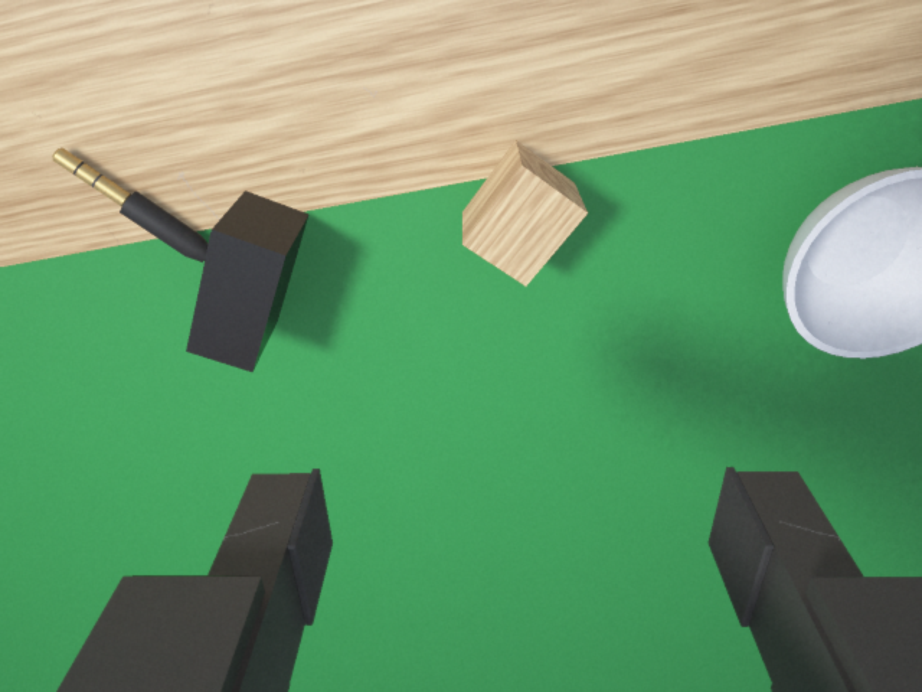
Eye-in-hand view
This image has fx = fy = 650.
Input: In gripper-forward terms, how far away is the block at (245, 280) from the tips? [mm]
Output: About 123 millimetres
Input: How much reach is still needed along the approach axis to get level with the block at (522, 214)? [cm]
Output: About 13.2 centimetres
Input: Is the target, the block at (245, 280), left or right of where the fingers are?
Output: Left
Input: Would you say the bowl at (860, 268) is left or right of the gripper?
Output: Right
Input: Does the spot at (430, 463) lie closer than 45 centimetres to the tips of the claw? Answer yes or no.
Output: Yes
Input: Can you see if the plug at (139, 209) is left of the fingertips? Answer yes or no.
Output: Yes
